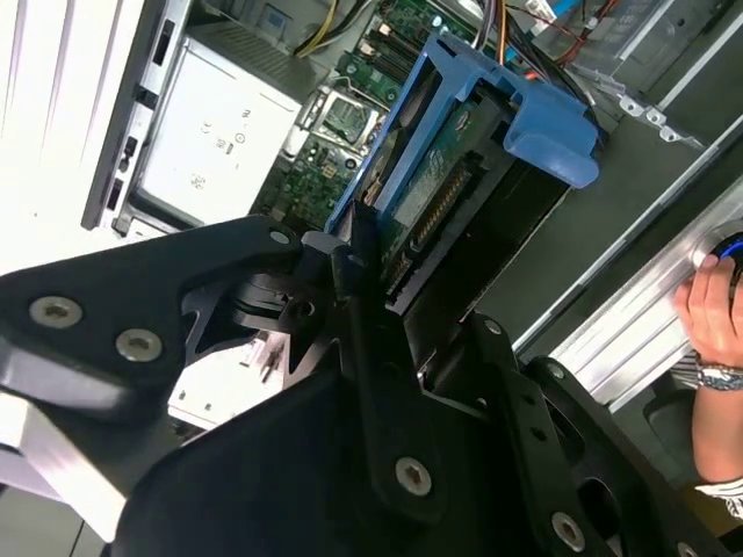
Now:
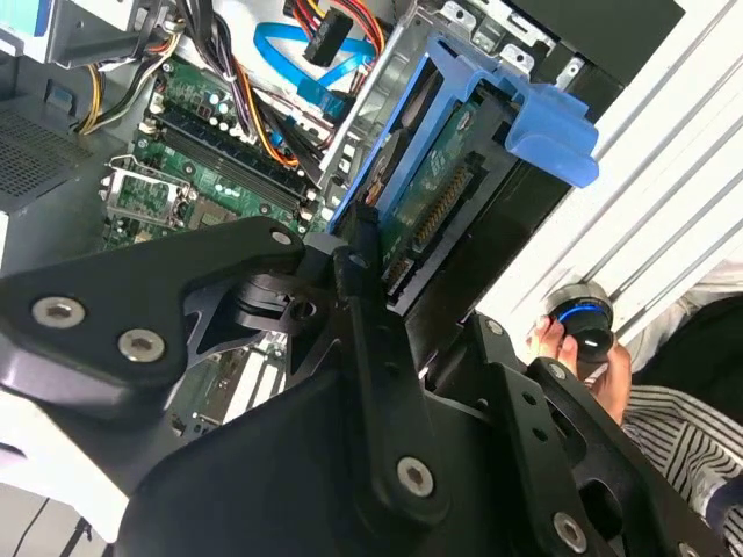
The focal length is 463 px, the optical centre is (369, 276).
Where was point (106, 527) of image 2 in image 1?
on the gripper
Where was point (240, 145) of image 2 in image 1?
hidden
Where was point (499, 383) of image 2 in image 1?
on the gripper
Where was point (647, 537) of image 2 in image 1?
on the gripper
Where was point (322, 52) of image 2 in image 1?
out of view
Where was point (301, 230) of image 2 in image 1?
hidden
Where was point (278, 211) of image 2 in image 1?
hidden
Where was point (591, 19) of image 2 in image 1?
out of view
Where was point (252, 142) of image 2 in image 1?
hidden
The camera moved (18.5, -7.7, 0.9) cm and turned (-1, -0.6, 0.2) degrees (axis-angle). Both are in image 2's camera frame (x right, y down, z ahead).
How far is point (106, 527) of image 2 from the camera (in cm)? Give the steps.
In image 1: it moves with the camera, so can't triangulate
Depth by eye ≈ 6.2 cm
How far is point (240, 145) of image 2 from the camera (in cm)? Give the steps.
In image 1: hidden, so can't triangulate
Depth by eye ≈ 38.3 cm
